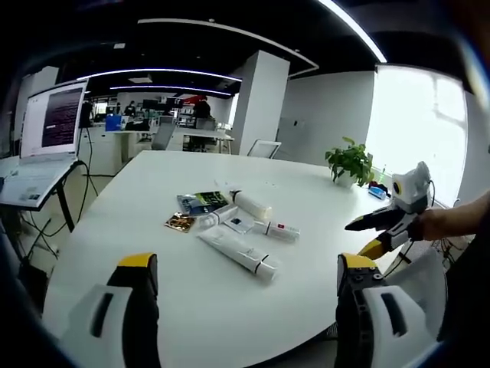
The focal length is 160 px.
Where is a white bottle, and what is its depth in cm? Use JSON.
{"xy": [262, 212], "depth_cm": 44.9}
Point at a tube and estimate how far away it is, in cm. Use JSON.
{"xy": [253, 258], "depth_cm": 27.3}
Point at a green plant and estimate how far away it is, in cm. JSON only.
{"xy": [353, 160], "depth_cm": 87.4}
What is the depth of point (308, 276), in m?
0.275
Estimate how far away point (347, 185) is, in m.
0.975
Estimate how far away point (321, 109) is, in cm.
281.5
